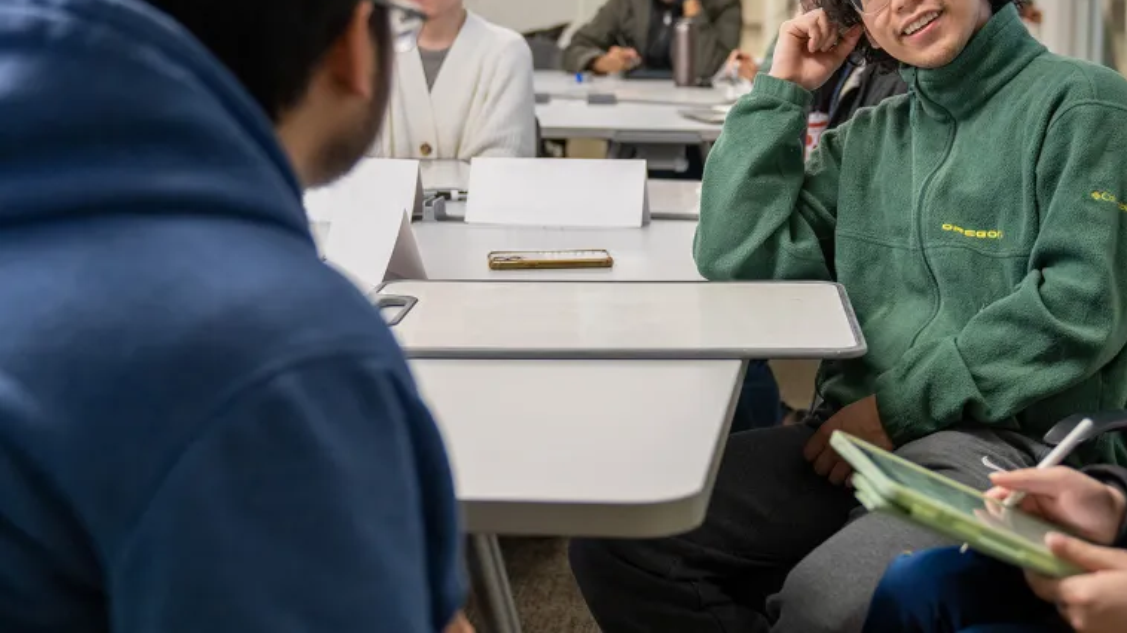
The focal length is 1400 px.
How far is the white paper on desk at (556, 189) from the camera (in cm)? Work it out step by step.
Edges: (467, 191), (646, 194)
Actual span ≈ 32.3 cm
Apparent span = √((646 - 467)² + (194 - 191)²) = 179 px
Distance = focal length × actual span / apparent span = 1400 × 32.3 / 179 = 252.6 cm
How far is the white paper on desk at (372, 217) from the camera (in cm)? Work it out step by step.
Edges: (367, 157), (368, 293)
Actual span ≈ 19.6 cm
Apparent span = √((368 - 367)² + (293 - 157)²) = 136 px
Distance = focal length × actual span / apparent span = 1400 × 19.6 / 136 = 201.8 cm
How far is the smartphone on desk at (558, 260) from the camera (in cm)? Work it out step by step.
Edges: (487, 260), (612, 258)
Actual span ≈ 19.4 cm
Apparent span = √((612 - 487)² + (260 - 258)²) = 125 px
Distance = focal length × actual span / apparent span = 1400 × 19.4 / 125 = 217.3 cm
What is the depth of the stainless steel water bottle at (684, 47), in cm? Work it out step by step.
Edges: (683, 17), (682, 86)
Actual span ≈ 25.5 cm
Apparent span = √((683 - 682)² + (86 - 17)²) = 69 px
Distance = focal length × actual span / apparent span = 1400 × 25.5 / 69 = 517.4 cm
